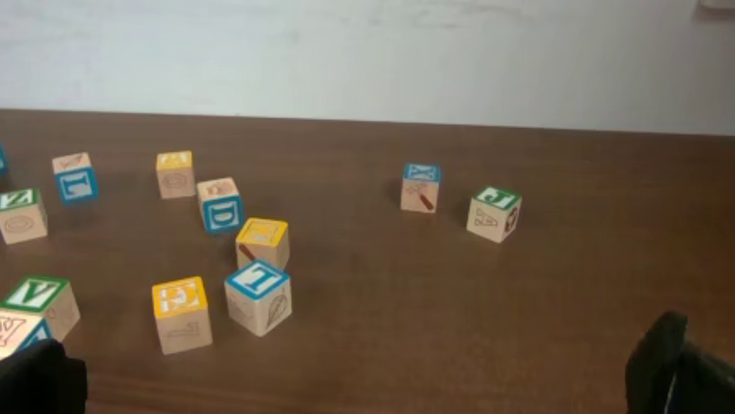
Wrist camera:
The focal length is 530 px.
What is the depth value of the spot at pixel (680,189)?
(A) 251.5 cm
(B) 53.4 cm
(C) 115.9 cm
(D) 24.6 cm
B
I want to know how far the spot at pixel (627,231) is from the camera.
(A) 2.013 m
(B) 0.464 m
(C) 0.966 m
B
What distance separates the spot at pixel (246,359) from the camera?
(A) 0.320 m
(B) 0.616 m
A
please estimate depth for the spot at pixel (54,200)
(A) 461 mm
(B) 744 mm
A
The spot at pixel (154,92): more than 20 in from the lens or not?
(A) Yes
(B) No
A
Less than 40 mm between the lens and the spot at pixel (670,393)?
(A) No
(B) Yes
A
